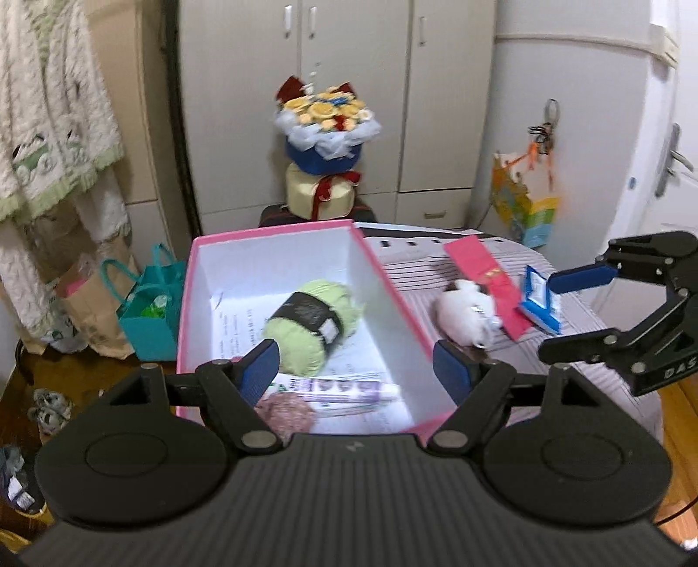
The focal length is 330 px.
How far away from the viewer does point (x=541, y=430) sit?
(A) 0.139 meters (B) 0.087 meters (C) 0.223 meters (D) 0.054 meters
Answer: (D)
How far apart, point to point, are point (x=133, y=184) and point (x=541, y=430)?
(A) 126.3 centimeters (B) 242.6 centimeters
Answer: (A)
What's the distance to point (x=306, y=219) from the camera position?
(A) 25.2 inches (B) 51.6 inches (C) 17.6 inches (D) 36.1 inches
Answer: (D)
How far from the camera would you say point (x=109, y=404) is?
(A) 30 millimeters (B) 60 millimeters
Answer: (B)
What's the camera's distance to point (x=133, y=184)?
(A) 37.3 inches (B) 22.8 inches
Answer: (A)
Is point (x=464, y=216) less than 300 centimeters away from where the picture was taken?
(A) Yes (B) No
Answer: (A)
